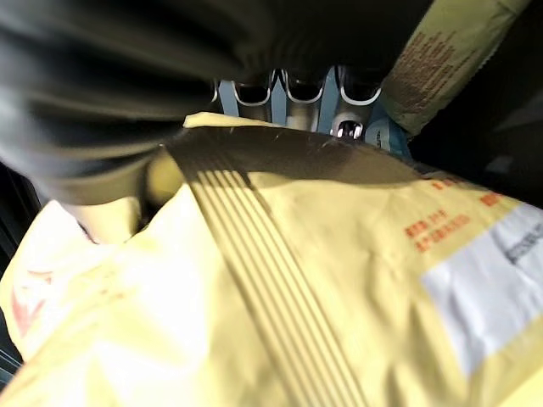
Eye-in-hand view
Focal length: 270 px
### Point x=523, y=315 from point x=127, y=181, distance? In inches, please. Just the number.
4.0

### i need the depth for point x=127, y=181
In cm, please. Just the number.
6.7

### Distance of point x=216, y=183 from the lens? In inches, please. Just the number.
2.9

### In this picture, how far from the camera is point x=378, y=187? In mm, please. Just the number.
84

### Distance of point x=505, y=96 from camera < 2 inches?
No

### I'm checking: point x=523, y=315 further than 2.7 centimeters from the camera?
Yes

